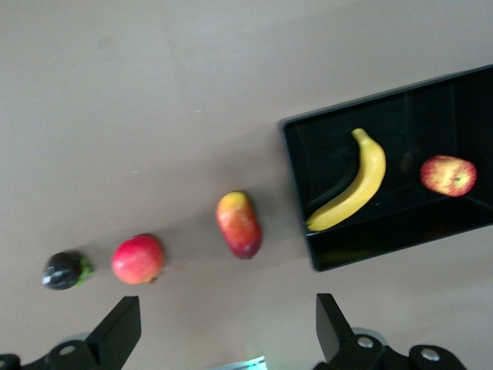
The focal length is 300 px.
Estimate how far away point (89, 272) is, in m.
0.53
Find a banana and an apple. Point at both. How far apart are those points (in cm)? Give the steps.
Banana: at (367, 181), depth ~ 49.3 cm
Apple: at (449, 175), depth ~ 47.0 cm
Offset across the image ~ 12.3 cm
Depth offset = 49.3 - 47.0 = 2.3 cm
Straight-line distance = sqrt(offset across the image**2 + depth offset**2) = sqrt(12.3**2 + 2.3**2) = 12.5 cm
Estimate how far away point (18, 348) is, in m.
0.59
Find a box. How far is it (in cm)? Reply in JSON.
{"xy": [439, 116], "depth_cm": 50.5}
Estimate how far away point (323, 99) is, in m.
0.48
